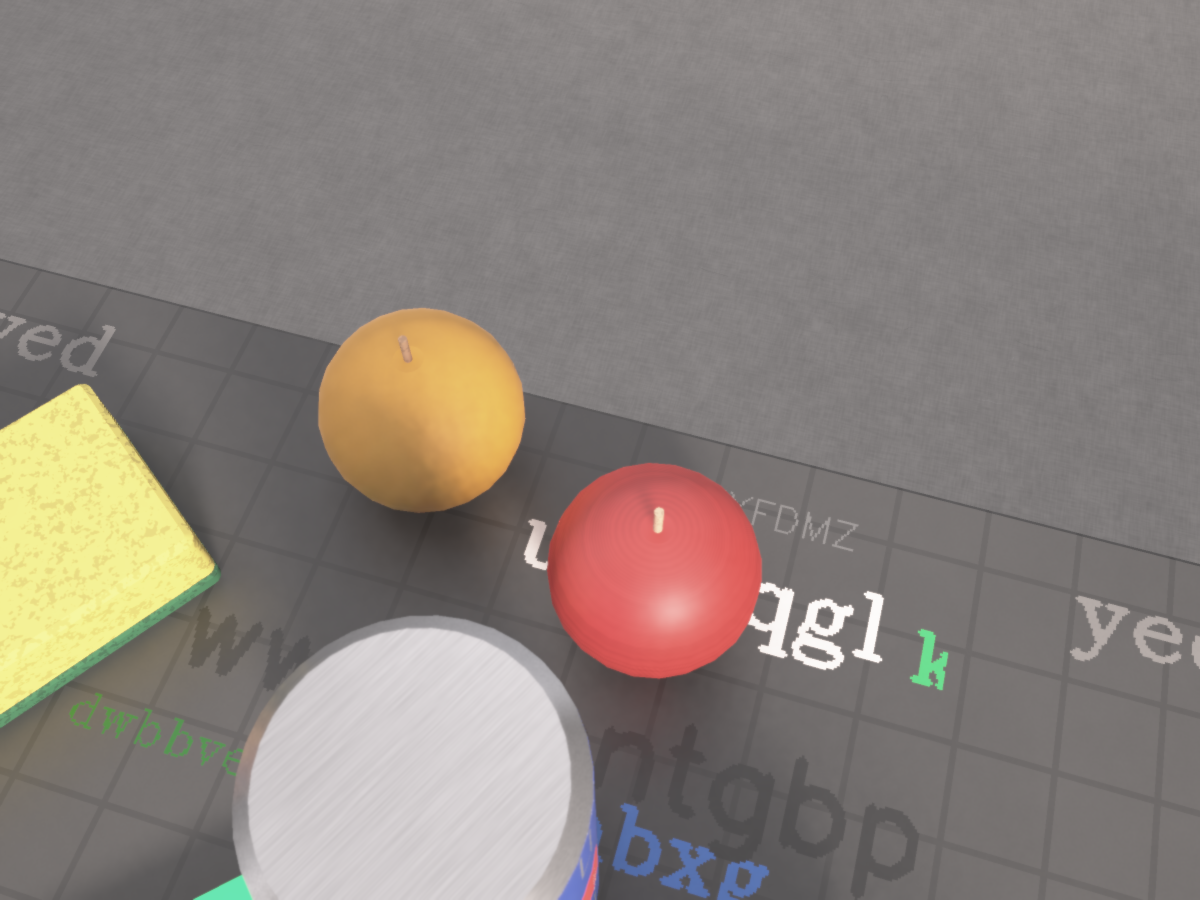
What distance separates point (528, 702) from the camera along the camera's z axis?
0.689 ft

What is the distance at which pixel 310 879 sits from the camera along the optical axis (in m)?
0.20

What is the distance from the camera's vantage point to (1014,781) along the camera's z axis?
322 mm

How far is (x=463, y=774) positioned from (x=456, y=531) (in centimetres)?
16.1

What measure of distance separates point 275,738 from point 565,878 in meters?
0.06

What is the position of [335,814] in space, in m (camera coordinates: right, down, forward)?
(-0.047, 0.065, 0.201)

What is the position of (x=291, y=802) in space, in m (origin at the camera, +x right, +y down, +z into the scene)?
(-0.055, 0.063, 0.202)

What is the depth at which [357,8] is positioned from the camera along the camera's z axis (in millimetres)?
1599

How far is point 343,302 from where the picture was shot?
1.36 m

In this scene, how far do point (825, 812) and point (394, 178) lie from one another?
125.9cm

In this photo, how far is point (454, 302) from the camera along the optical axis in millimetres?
1354

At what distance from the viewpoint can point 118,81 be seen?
5.033ft

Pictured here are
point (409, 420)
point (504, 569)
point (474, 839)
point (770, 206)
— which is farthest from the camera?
point (770, 206)

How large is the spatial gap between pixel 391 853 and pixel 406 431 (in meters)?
0.14

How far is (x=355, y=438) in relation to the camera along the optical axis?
32.3cm

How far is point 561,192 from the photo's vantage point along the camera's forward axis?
1.44m

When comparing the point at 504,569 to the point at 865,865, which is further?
the point at 504,569

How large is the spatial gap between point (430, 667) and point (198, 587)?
162 mm

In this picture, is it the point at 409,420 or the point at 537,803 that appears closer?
the point at 537,803

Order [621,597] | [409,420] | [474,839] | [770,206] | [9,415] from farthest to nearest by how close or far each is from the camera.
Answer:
[770,206] → [9,415] → [409,420] → [621,597] → [474,839]

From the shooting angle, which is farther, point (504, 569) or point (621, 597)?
point (504, 569)

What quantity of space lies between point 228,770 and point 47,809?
51 mm

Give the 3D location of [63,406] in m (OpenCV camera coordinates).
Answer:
(-0.166, -0.013, 0.349)
